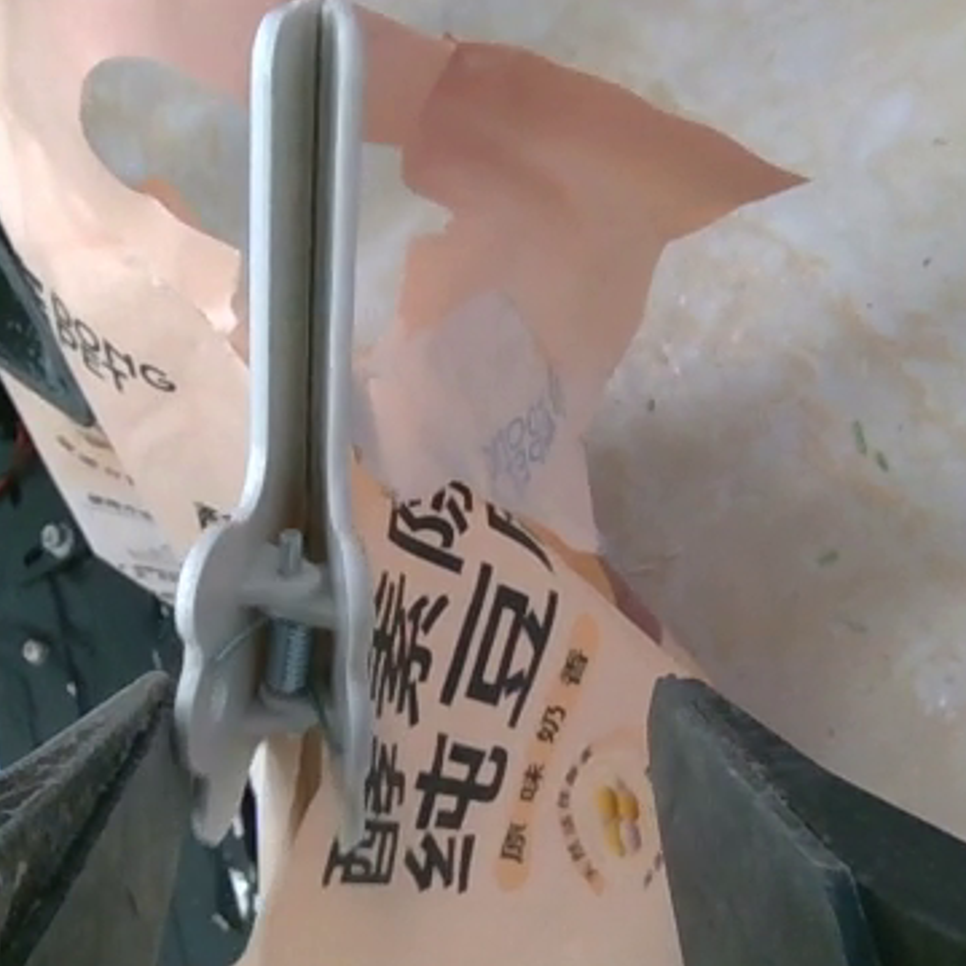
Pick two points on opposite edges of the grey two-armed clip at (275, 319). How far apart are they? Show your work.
True size ≈ 8.7 cm
Endpoints: (275, 12), (275, 733)
Apparent size = 733 - 12 = 721 px
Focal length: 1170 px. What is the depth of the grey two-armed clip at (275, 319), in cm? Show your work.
Depth = focal length * true size / apparent size = 1170 * 8.7 / 721 = 14.1 cm
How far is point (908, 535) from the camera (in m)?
0.358
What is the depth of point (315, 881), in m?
0.172
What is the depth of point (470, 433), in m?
0.202
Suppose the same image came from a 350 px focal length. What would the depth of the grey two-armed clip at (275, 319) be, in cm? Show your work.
Depth = focal length * true size / apparent size = 350 * 8.7 / 721 = 4.2 cm
